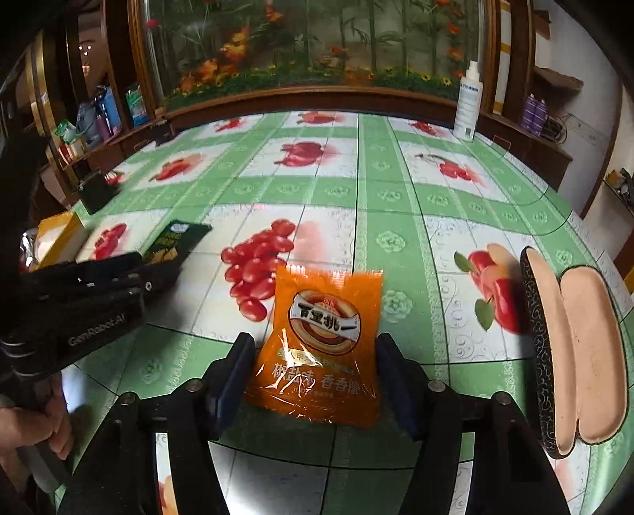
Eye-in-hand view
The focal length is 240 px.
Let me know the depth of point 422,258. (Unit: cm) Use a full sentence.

Point 422,258 sits 17 cm from the camera.

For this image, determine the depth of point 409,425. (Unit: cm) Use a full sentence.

Point 409,425 lies at roughly 6 cm from the camera.

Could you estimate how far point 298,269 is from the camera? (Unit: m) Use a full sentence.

The estimated depth of point 298,269 from the camera is 0.14 m.

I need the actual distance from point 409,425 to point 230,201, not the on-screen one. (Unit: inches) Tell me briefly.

Straight-line distance, point 409,425 to point 230,201: 9 in.

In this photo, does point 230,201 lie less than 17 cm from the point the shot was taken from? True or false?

false

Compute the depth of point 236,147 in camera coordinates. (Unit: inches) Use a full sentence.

The camera sees point 236,147 at a depth of 13 in.

